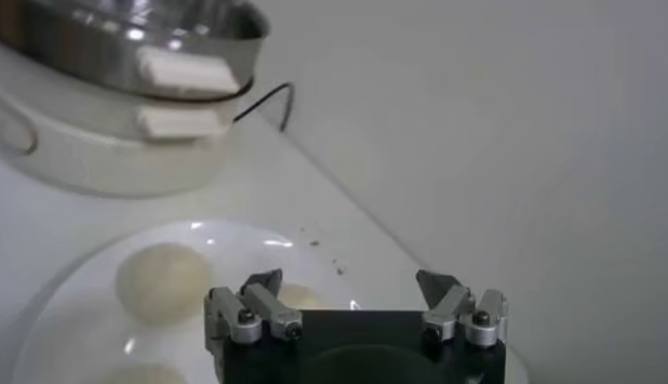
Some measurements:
Between the point at x=320, y=237 and the point at x=242, y=348, the object deeper in the scene is the point at x=320, y=237.
In this image, the depth of the point at x=602, y=170 is roughly 15.8 in.
The point at x=218, y=192 is at a depth of 18.7 in.
The picture puts the point at x=439, y=315 at a depth of 6.1 in.
From the viewpoint of this photo, the point at x=584, y=276 is 17.2 in away.
From the viewpoint of this photo, the point at x=654, y=170 is 14.6 in away.
